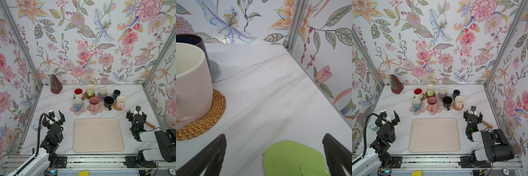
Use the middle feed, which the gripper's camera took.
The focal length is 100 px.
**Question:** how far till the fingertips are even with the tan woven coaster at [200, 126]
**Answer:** 60 mm

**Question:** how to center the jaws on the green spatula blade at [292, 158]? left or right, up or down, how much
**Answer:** right: 32 mm; down: 87 mm

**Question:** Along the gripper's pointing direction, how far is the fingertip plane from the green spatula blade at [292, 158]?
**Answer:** 29 mm

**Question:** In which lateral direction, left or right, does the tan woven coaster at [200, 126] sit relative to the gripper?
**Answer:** left

